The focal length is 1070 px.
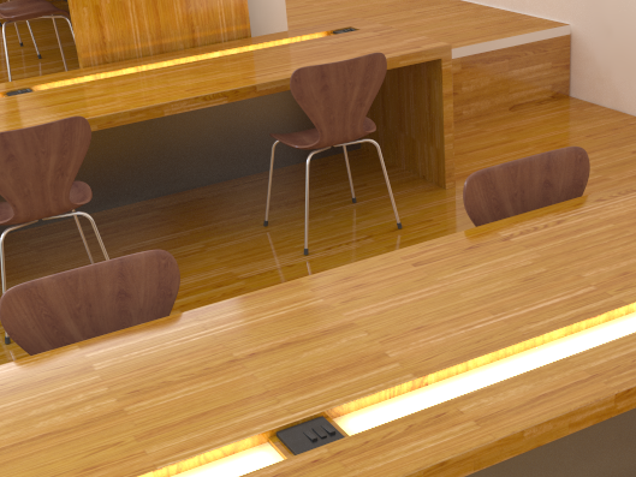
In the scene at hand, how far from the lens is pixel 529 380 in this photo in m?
1.86

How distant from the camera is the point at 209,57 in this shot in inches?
177

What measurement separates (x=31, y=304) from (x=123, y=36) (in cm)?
246

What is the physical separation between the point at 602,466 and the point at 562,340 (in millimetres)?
269

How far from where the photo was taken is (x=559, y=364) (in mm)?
1903

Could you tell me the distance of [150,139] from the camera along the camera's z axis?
15.1 ft

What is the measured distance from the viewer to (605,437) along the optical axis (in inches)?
72.6

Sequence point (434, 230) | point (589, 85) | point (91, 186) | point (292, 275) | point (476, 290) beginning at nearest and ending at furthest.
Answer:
point (476, 290) → point (292, 275) → point (434, 230) → point (91, 186) → point (589, 85)

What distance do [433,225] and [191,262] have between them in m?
0.94

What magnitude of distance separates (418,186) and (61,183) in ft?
5.48

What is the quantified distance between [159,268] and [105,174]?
7.63 ft

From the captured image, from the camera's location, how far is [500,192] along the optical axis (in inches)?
105

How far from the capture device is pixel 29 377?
2022mm

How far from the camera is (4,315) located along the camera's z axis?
2191 mm

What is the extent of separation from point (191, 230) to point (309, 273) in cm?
70

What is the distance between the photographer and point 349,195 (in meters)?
4.54

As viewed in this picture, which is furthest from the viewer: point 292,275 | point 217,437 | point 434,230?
point 434,230

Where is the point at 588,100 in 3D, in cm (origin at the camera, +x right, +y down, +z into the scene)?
(140, -71, 554)

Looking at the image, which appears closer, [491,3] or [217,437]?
[217,437]

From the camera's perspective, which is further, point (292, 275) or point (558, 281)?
point (292, 275)

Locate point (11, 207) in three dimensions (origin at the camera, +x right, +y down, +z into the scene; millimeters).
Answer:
(-1030, -103, 3621)

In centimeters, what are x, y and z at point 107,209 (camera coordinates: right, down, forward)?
(-90, -12, 461)

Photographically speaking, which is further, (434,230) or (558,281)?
(434,230)
